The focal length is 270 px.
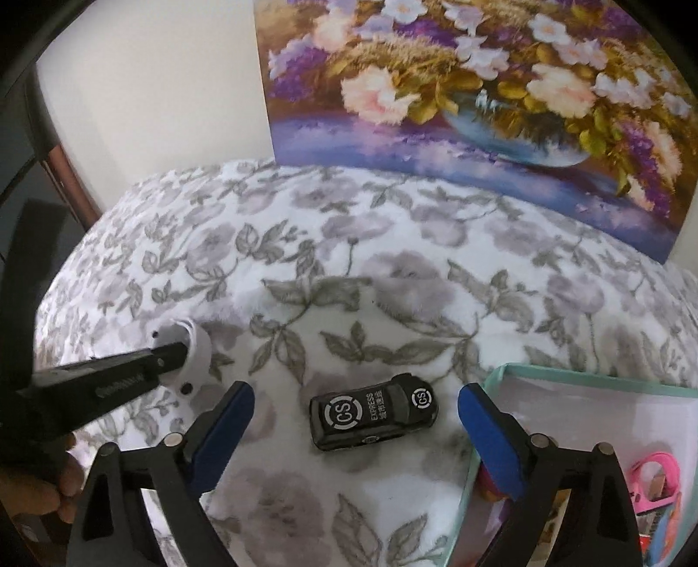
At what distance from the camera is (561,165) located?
19.5 cm

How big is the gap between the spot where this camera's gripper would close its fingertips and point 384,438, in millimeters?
39

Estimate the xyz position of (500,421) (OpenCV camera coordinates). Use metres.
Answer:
(0.052, 0.041, 0.079)

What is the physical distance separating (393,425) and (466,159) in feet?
0.894

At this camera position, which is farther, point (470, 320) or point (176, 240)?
point (176, 240)

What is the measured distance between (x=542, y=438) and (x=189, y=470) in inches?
4.42

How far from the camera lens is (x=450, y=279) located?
0.198m

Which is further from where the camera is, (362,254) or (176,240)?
(176,240)

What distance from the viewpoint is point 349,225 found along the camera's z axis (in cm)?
24.2

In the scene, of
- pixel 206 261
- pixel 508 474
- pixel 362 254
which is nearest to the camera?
pixel 508 474

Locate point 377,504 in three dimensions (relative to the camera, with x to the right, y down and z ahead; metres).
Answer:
(0.013, 0.111, 0.121)

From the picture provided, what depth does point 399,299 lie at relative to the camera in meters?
0.182

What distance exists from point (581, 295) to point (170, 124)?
694 millimetres

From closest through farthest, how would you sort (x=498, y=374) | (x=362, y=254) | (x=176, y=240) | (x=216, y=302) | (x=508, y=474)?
1. (x=508, y=474)
2. (x=498, y=374)
3. (x=216, y=302)
4. (x=362, y=254)
5. (x=176, y=240)

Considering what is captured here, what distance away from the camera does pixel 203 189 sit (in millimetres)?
336

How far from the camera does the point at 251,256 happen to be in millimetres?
236

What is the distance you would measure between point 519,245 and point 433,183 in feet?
0.393

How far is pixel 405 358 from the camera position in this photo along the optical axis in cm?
16.7

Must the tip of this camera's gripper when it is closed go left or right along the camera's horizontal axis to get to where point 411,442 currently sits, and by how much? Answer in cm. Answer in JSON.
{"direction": "right", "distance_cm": 3.2}

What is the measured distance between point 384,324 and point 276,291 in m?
0.082

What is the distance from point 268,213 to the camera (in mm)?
271

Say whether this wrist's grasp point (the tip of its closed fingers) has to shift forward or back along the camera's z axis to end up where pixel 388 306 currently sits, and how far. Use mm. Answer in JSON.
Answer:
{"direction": "forward", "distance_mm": 55}

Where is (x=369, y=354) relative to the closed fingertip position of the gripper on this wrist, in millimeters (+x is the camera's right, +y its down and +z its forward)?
(9, -6, 43)

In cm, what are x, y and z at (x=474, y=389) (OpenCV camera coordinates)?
(5.1, 3.5, 10.3)

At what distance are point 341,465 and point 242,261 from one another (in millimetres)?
193

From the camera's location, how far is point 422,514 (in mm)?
114

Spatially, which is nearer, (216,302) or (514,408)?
(514,408)
